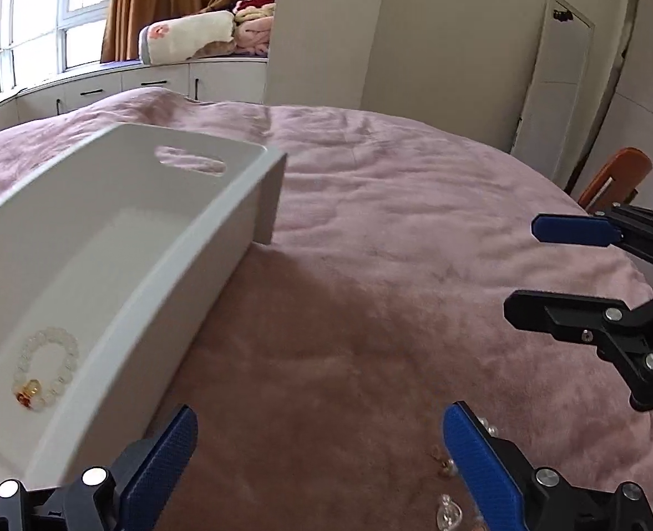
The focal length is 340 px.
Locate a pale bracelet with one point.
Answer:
(45, 369)

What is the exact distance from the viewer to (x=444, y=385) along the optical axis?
25.0cm

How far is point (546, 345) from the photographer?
0.977ft

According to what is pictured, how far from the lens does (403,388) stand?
241 millimetres

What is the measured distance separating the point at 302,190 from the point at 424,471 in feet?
1.145

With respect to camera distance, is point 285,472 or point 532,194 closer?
point 285,472

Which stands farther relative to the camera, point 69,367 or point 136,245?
point 136,245

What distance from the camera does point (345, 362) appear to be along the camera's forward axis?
24.7 cm

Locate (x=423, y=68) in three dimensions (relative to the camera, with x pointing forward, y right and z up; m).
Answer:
(1.248, 0.409, 0.857)

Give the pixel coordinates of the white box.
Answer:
(226, 233)

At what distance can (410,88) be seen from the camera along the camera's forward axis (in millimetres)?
1298

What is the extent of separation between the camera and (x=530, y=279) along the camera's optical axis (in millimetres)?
378

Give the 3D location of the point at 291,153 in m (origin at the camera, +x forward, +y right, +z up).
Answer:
(0.533, -0.055, 0.183)

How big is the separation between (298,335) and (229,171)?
0.514 feet

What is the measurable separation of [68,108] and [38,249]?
5.764ft

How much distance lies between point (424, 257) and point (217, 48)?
4.905 ft

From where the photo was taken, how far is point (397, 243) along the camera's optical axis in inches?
14.96

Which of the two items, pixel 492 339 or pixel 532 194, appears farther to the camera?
pixel 532 194

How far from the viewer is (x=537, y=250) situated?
43.5cm
